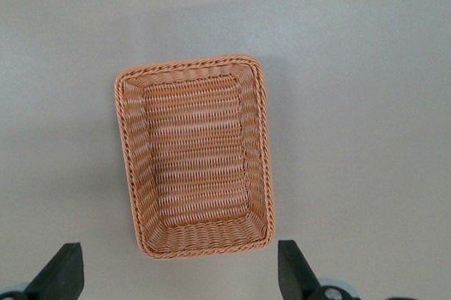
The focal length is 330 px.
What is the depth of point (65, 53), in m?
0.582
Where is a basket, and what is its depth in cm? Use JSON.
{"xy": [194, 116], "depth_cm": 59.3}
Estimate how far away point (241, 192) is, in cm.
62.0
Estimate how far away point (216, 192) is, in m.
0.620
